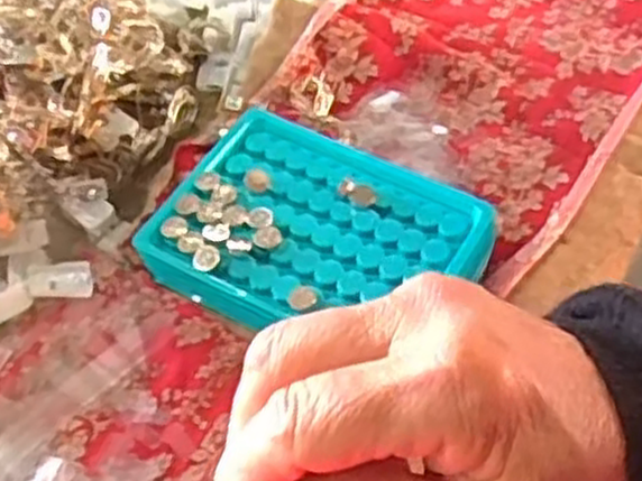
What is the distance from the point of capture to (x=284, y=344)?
0.242 m

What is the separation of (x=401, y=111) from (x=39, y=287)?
200mm

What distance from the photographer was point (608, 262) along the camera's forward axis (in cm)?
41.0

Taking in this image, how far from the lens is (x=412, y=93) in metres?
0.480

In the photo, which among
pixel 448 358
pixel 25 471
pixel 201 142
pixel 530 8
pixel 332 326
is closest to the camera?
pixel 448 358

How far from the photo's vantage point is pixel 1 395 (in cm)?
38.5

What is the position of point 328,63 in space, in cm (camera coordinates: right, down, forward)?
(0.4, -9.5, 48.3)

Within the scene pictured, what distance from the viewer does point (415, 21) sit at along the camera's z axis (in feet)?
1.655

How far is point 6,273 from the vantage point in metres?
0.423

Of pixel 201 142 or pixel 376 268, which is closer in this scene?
pixel 376 268

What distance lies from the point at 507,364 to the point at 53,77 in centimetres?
30.8

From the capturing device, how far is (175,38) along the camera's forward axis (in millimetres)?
503

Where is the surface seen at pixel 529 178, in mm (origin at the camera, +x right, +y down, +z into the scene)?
(103, -31, 440)

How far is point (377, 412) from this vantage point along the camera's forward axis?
0.217m

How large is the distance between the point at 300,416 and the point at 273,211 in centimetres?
18.7

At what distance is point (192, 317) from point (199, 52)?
0.173 meters

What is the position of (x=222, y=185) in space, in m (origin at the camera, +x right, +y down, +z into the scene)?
(-0.044, -0.025, 0.409)

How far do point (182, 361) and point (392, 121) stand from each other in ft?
0.549

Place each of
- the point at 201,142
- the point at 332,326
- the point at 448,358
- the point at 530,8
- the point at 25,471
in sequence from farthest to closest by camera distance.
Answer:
the point at 530,8
the point at 201,142
the point at 25,471
the point at 332,326
the point at 448,358

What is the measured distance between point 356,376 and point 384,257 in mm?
162

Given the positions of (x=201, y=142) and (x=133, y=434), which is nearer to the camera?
(x=133, y=434)

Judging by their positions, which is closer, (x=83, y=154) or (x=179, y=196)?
(x=179, y=196)

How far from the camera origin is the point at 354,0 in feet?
1.713
